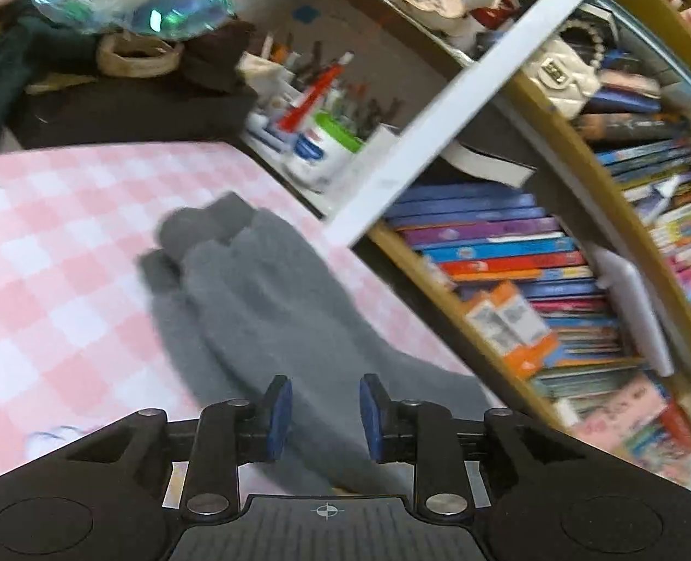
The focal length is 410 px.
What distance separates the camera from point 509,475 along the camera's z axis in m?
0.068

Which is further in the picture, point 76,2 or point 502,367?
point 502,367

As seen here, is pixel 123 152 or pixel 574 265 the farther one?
pixel 574 265

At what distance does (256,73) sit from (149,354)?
503 millimetres

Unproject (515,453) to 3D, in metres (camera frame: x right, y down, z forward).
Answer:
(0.035, 0.035, 0.072)

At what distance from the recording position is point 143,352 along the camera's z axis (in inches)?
7.45

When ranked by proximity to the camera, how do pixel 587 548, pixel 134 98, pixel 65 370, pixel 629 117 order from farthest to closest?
pixel 629 117, pixel 134 98, pixel 65 370, pixel 587 548

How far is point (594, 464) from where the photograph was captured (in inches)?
2.49

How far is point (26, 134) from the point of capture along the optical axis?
241 millimetres

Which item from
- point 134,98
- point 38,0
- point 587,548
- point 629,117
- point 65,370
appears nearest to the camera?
point 587,548

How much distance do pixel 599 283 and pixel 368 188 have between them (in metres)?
0.371

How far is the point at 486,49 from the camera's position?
47.3cm

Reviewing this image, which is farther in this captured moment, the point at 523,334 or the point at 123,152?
the point at 523,334

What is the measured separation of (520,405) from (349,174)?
1.474 feet

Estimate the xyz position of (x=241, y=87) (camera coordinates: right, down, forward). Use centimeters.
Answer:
(-13.9, -26.3, 49.7)

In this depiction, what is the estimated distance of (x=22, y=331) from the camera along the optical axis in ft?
0.458

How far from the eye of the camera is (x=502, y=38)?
40.9cm

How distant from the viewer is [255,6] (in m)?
0.605

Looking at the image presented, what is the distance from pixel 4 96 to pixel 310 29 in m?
0.654

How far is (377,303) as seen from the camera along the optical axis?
1.518 feet

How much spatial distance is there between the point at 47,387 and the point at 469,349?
0.543 meters

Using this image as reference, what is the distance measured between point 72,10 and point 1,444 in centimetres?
33.7

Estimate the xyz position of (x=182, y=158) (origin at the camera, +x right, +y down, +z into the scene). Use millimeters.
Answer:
(-164, -124, 376)
